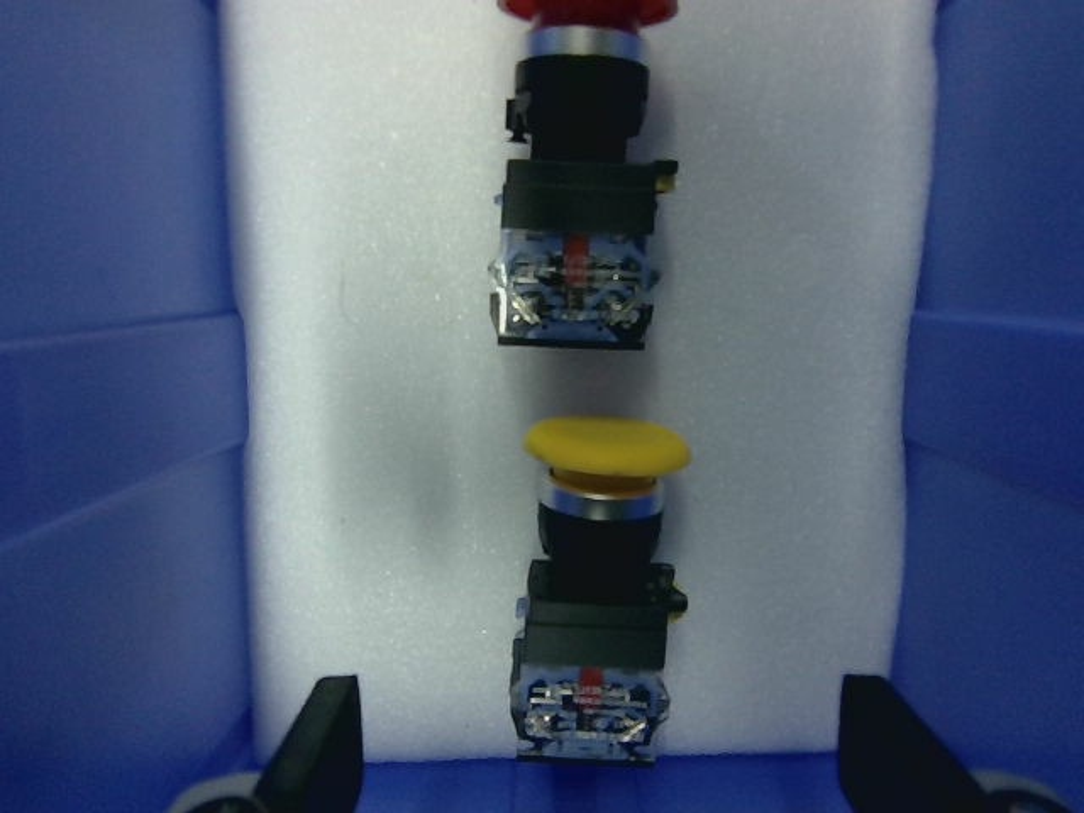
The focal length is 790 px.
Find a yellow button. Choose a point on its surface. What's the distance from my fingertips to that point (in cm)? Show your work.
Where the fingertips would meet: pixel (607, 691), depth ≈ 16.0 cm
Yellow button: pixel (607, 447), depth ≈ 17.8 cm
Forward = object depth - fingertip depth = 17.8 - 16.0 = 1.8 cm
Right of the fingertips ≈ 0.1 cm
Down from the fingertips ≈ -4.9 cm
Distance = √(forward² + right² + down²) = √(1.8² + 0.1² + (-4.9)²) = 5.2 cm
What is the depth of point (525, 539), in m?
0.21
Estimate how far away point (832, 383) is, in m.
0.20
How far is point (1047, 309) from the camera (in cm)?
14.8
